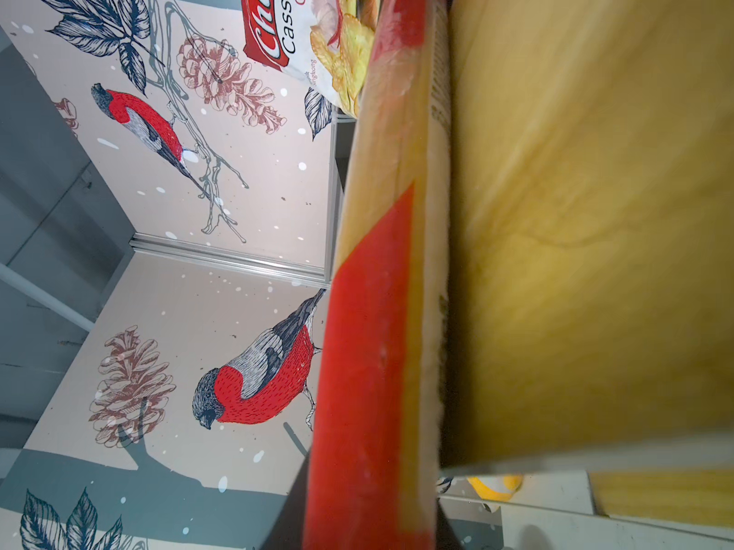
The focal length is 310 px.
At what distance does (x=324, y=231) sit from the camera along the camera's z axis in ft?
2.357

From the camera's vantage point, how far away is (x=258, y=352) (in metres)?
0.746

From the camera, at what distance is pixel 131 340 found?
714 millimetres

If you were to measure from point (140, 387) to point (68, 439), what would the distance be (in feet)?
0.459

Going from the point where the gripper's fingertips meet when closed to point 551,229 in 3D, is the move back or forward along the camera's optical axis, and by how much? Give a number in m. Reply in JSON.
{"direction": "back", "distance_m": 0.043}

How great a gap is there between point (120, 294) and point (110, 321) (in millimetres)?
65

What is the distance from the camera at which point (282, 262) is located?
0.827m

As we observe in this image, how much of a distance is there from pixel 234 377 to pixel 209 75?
570mm

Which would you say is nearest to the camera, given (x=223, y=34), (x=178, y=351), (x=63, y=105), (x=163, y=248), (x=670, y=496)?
(x=670, y=496)

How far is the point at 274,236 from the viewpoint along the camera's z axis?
0.754 meters

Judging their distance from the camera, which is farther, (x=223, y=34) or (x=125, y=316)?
(x=125, y=316)

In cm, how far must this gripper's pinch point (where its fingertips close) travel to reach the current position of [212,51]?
54.4

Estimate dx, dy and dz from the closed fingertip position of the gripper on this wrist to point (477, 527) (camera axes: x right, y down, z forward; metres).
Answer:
(0.228, 0.432, 0.545)

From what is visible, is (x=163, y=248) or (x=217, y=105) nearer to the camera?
(x=217, y=105)

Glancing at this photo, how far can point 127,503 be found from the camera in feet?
1.908

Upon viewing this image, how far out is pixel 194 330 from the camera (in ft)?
2.451

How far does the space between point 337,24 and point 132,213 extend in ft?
2.342

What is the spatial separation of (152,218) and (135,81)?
348 mm

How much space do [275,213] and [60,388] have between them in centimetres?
57.1

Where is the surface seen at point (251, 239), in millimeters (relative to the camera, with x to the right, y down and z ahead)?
(-292, -85, 773)

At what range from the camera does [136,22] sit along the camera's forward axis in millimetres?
424

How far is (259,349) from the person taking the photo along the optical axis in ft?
2.458

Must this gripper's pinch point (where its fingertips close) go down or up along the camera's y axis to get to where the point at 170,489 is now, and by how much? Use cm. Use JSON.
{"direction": "down", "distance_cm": 34.2}

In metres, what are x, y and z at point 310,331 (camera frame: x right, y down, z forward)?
(-0.144, 0.134, 0.788)

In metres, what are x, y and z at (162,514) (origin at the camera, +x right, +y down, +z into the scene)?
(-0.386, 0.422, 0.581)

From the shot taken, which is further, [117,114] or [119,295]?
[119,295]

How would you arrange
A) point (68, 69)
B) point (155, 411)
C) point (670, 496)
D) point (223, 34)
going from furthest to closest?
1. point (155, 411)
2. point (68, 69)
3. point (223, 34)
4. point (670, 496)
